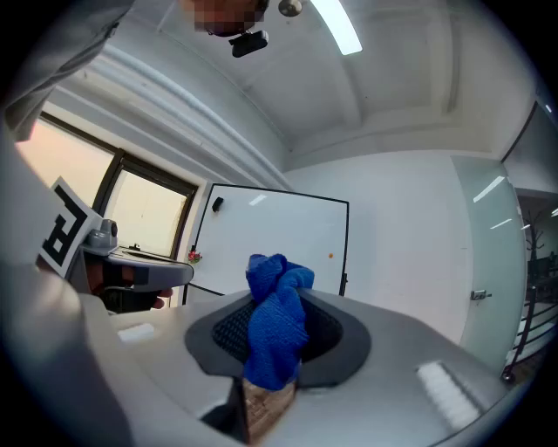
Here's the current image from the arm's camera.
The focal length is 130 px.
the spot at pixel [261, 235] distance from lens: 1.0 meters.
the spot at pixel [283, 222] distance from lens: 1.0 meters.
the spot at pixel [283, 187] distance from lens: 1.6 meters.
the spot at pixel [360, 189] distance from lens: 1.4 meters.
the spot at pixel [355, 230] distance from lens: 1.3 meters.
the spot at pixel [226, 277] distance from lens: 1.0 meters.
